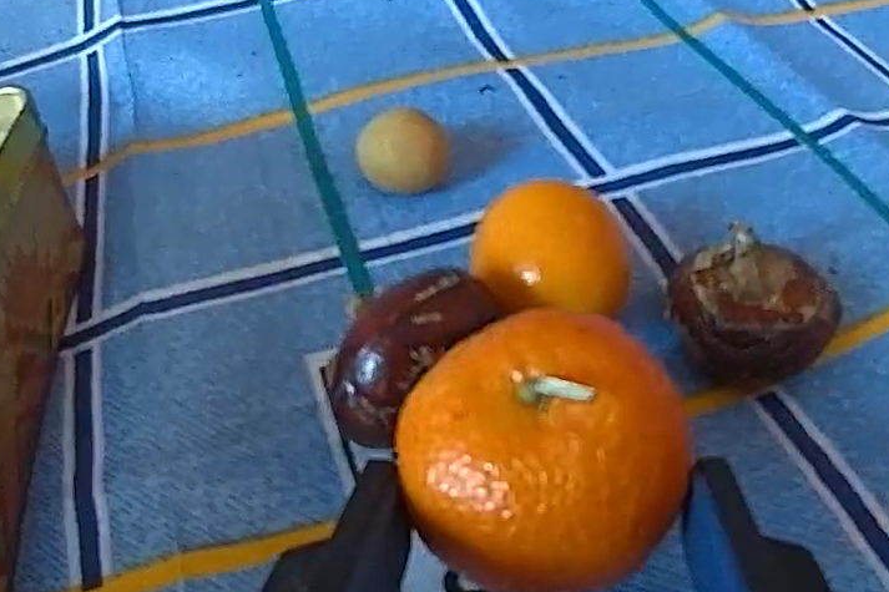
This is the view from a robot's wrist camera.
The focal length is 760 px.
<question>Jaw opening for the small yellow fruit at pixel <404, 147>?</question>
<answer>1.1 inches</answer>
<question>what is distance between the dark brown fruit at pixel <757, 315> and the small yellow fruit at pixel <404, 147></question>
<answer>4.3 inches</answer>
<question>Between the dark brown fruit at pixel <757, 315> and the small yellow fruit at pixel <404, 147>, what's closest to the camera?</question>
<answer>the dark brown fruit</answer>
<question>Test: the dark brown fruit at pixel <757, 315> width greater than 3 inches? True or false?</question>
<answer>false</answer>
